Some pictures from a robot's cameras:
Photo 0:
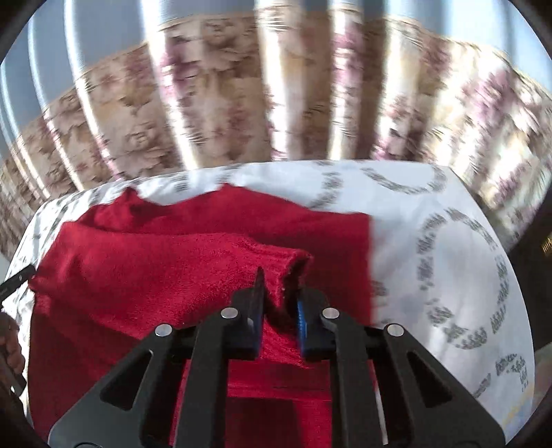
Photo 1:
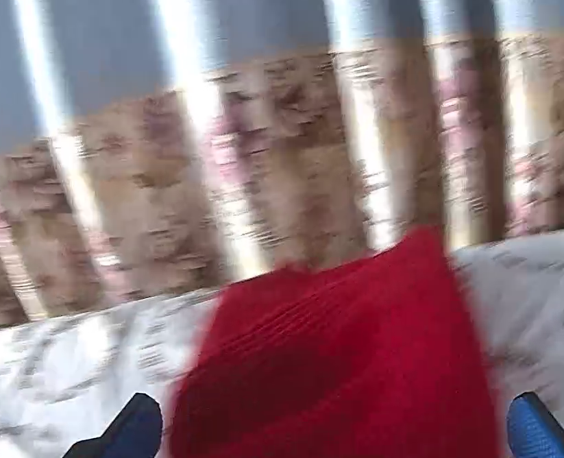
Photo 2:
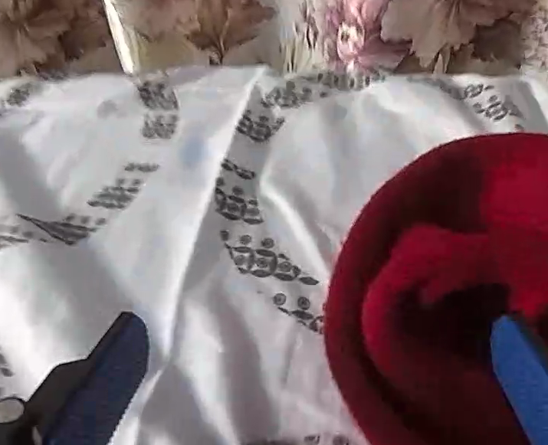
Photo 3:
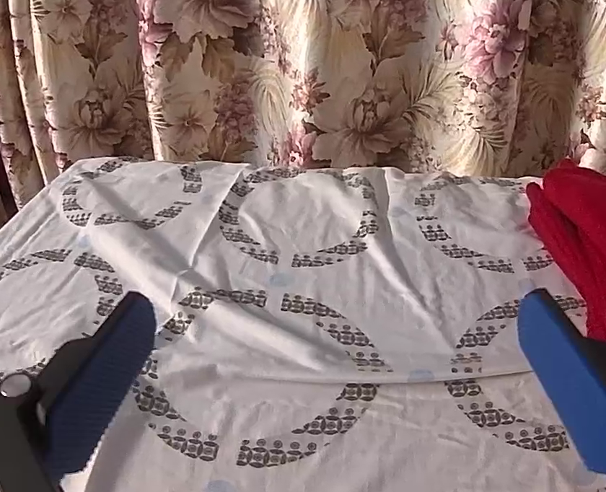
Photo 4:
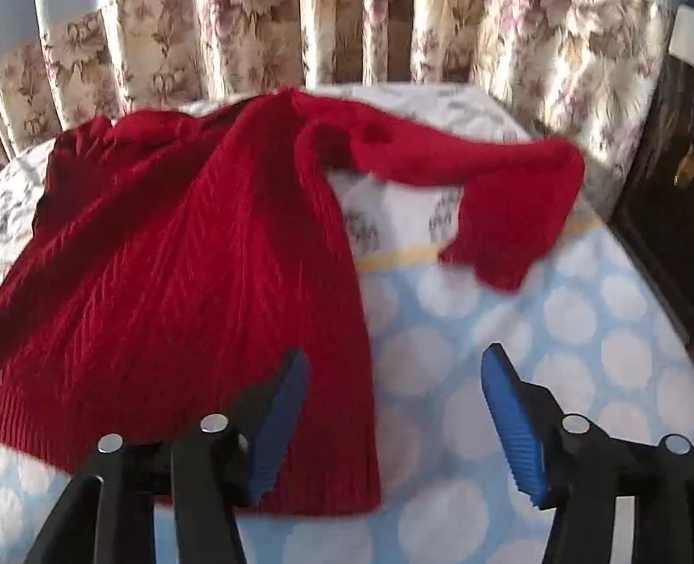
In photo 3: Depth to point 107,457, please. About 0.226 m.
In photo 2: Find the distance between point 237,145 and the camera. Close to 0.229 m.
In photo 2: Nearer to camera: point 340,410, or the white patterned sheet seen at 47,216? The closer one is point 340,410.
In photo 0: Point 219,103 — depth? I'd estimate 0.375 m.
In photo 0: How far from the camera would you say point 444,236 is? 0.186 m from the camera.
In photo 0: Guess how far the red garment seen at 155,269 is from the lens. About 0.153 m from the camera.
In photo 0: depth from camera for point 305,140 It's 0.390 m away.
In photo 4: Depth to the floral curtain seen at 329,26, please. Its depth is about 0.575 m.
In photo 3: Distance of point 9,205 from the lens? It's 0.999 m away.
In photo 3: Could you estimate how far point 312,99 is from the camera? It's 0.562 m away.
